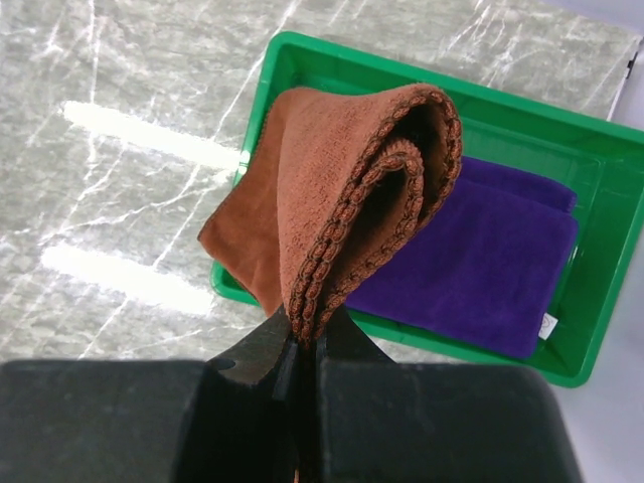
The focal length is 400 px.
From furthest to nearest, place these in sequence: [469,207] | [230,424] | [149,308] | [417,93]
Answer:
[149,308], [469,207], [417,93], [230,424]

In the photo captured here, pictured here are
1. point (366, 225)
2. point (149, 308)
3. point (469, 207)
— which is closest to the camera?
point (366, 225)

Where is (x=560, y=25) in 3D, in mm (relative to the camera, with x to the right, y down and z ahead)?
(237, -219, 401)

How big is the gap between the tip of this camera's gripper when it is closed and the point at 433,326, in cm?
25.7

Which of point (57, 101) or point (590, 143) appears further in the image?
point (57, 101)

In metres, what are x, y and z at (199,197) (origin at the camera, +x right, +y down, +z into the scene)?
(-0.139, -0.044, 0.422)

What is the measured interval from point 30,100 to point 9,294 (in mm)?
213

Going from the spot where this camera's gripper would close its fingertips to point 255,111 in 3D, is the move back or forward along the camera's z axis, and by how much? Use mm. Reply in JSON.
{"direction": "forward", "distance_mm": 203}

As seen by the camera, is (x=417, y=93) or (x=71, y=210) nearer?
(x=417, y=93)

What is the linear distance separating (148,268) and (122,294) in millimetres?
42

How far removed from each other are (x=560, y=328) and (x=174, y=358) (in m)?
0.417

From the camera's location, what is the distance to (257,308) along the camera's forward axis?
1.419ft

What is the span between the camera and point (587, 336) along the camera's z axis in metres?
0.374

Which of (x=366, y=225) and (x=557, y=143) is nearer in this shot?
(x=366, y=225)

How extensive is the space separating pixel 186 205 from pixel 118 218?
77 millimetres

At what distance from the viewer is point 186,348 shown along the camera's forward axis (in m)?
0.438

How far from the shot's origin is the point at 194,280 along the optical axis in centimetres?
43.1

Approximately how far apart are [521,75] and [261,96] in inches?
10.59

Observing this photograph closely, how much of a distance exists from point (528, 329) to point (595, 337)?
0.198 feet

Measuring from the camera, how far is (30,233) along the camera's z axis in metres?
0.428

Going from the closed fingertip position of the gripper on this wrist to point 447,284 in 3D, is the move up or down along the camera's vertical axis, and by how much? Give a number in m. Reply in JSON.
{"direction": "down", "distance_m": 0.024}

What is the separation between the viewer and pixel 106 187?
422mm

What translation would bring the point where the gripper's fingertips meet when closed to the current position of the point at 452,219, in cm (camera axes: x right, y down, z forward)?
(12.0, -3.7, 21.9)

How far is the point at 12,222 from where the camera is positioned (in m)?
0.427

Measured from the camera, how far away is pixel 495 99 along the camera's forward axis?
349 mm

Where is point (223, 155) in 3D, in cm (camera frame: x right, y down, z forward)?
(-11.2, -8.8, 41.7)

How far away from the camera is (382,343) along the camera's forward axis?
434 millimetres
